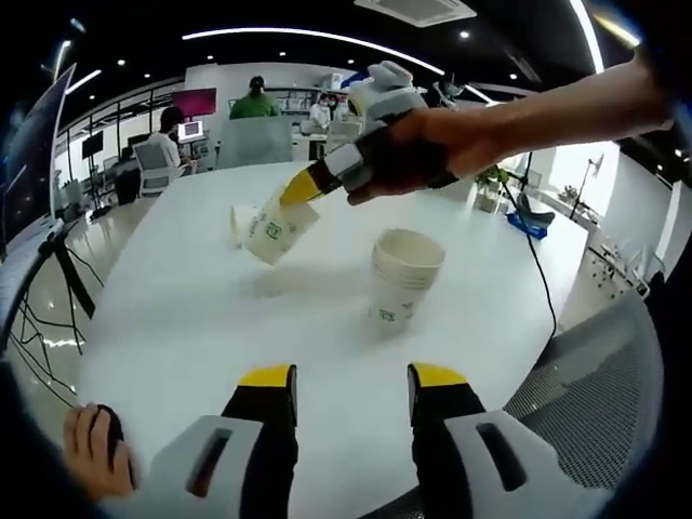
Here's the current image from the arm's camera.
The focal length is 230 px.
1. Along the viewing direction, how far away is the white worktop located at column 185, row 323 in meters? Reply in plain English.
Looks like 0.228m.
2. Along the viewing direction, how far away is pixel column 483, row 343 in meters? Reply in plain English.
Looks like 0.253m.
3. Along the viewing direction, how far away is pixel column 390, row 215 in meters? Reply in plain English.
Looks like 0.570m.
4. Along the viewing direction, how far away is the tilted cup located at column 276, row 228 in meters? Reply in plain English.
Looks like 0.246m.
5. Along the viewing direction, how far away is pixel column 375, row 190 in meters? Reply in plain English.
Looks like 0.229m.
